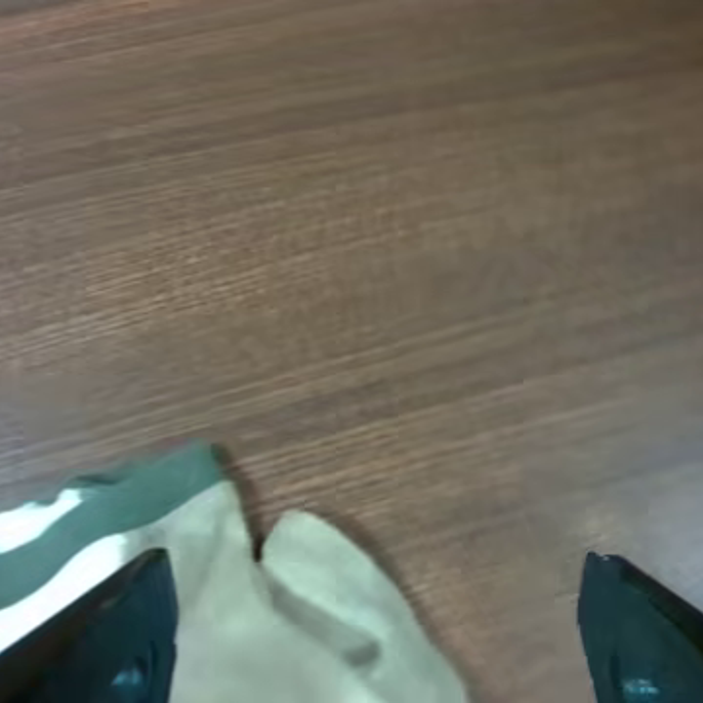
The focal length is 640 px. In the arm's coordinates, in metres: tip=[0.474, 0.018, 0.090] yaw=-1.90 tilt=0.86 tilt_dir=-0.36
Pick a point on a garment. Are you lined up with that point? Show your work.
Garment: pixel (301, 631)
Spot straight below the gripper: (381, 610)
Gap right in the image ≈ -0.023 m
Gap up in the image ≈ -0.006 m
Image right, in the arm's axes = (cos(yaw), sin(yaw)) = (cos(-1.90), sin(-1.90)) = (-0.323, -0.946)
Image up, in the arm's axes = (-sin(yaw), cos(yaw)) = (0.946, -0.323)
Move = gap right × image right + gap up × image up = -0.023 × (-0.323, -0.946) + (-0.006) × (0.946, -0.323) = (0.002, 0.024) m
Target = tip + move = (0.474, 0.018) + (0.002, 0.024) = (0.476, 0.042) m
Length of the move = √(0.002² + 0.024²) = 0.024 m
Lined up (within 0.02 m)? 0.024 ≥ 0.02, so no
